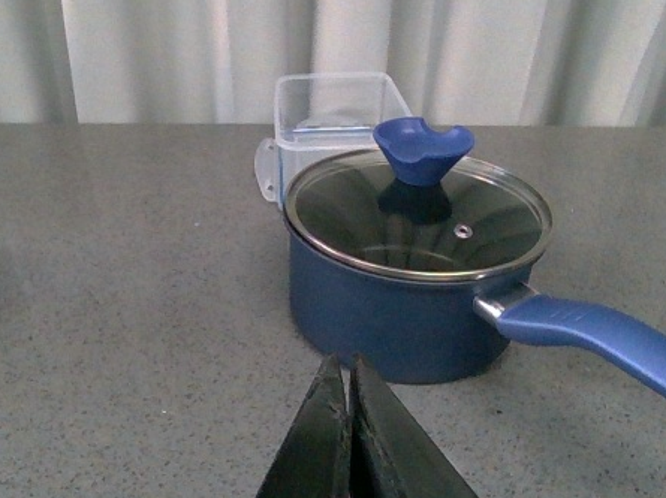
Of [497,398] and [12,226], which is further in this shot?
[12,226]

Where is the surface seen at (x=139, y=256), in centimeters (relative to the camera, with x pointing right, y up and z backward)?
(-16.0, -0.6, -48.2)

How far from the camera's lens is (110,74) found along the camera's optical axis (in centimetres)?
70.4

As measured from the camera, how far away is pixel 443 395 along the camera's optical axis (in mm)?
369

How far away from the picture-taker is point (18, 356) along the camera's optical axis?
0.38m

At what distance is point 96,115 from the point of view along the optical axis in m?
0.73

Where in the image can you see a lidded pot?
(418,266)

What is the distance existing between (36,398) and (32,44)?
20.48 inches

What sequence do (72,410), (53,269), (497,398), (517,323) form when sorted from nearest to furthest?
(517,323)
(72,410)
(497,398)
(53,269)

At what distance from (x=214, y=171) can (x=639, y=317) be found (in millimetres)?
410

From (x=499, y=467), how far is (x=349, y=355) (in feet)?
0.34

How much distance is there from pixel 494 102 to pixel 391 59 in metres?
0.14

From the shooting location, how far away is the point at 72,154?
0.65 meters

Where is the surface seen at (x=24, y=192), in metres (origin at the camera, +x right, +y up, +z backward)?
(-0.309, 0.057, -0.570)

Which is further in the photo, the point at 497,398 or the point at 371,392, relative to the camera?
the point at 497,398

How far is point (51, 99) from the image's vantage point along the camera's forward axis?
73.7 cm

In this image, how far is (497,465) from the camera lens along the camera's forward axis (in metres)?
0.33

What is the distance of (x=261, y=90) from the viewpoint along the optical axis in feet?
2.38
